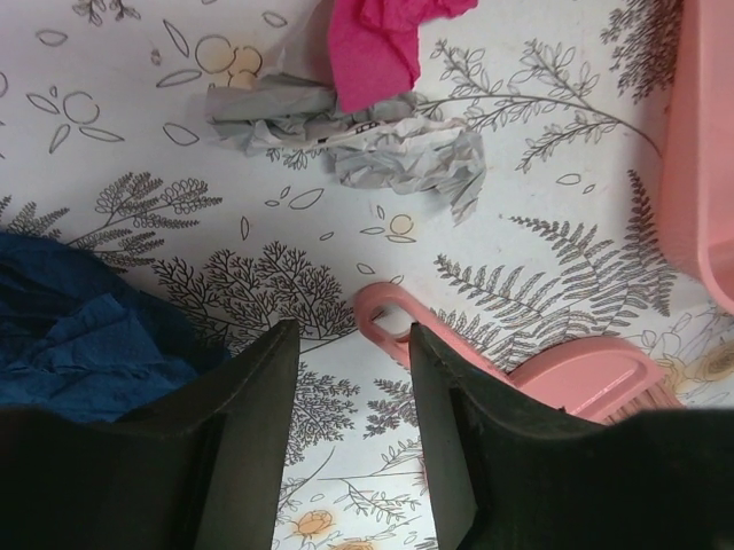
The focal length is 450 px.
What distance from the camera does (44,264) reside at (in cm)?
12.3

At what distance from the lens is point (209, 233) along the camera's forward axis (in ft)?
0.447

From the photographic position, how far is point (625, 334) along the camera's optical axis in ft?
0.632

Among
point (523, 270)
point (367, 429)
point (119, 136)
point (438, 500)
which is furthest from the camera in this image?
point (367, 429)

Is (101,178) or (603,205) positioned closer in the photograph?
(101,178)

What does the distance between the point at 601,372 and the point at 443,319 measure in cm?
8.2

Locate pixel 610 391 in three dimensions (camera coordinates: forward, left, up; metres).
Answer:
(0.201, -0.114, -0.051)

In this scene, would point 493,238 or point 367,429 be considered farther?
point 367,429

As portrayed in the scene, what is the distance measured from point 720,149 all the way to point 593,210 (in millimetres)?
46

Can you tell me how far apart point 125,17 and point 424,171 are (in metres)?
0.082

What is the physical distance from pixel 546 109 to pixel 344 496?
186 millimetres

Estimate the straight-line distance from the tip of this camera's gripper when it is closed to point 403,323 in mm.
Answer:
25

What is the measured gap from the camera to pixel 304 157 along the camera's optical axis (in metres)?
0.130

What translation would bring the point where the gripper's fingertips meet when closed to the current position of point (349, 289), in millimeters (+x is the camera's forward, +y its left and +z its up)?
(6, 2, 14)

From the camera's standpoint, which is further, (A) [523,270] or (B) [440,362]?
(A) [523,270]

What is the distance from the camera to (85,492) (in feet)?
0.128

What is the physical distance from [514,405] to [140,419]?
0.208 feet

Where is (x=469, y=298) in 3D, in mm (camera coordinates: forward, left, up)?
(167, -41, -7)

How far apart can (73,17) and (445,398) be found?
0.393ft

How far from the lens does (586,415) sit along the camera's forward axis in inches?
8.01

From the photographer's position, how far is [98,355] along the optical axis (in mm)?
114

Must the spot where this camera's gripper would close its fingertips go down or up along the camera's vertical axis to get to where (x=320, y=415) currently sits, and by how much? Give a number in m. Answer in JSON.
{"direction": "down", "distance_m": 0.038}

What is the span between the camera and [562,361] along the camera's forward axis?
187mm

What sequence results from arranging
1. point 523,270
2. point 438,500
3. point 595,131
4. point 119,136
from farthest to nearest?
point 523,270 → point 595,131 → point 119,136 → point 438,500

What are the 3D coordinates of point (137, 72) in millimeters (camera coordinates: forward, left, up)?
(111, 55, 52)

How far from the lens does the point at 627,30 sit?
12.8 cm

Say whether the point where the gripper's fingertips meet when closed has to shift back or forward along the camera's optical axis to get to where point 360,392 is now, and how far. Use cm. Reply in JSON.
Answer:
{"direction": "forward", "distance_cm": 3.2}
